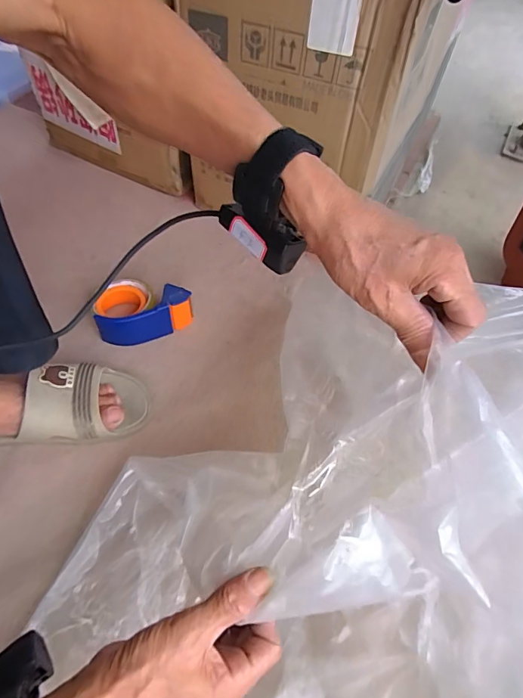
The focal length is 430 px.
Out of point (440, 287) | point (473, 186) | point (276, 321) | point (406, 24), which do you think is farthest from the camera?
point (473, 186)

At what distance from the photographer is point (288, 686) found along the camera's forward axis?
41.1 centimetres

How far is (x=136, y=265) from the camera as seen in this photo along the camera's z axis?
75.1cm

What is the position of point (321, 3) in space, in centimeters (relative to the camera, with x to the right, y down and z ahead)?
(7.1, -41.1, 49.8)

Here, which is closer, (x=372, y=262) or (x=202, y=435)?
(x=372, y=262)

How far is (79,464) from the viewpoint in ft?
1.758

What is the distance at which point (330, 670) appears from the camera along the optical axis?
42.4 centimetres

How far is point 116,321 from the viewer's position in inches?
23.58

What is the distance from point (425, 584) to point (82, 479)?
0.392 meters

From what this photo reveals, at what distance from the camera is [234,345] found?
657 millimetres

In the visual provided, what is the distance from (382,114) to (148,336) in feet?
1.469

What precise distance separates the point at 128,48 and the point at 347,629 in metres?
0.528

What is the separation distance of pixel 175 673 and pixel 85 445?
1.059 feet

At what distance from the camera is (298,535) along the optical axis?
0.324 meters

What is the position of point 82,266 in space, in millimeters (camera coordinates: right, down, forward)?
(-298, -138, 719)

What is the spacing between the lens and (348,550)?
0.293m

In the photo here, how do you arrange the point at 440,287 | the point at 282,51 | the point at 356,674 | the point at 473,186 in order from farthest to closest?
the point at 473,186 > the point at 282,51 > the point at 356,674 > the point at 440,287

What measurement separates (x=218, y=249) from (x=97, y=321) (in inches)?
9.77

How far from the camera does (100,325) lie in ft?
1.996

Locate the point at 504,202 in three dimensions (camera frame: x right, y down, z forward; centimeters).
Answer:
(52.0, -31.4, 90.5)

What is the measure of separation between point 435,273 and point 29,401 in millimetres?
453

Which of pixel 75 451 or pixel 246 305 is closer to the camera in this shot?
pixel 75 451

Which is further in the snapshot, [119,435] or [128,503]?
[119,435]
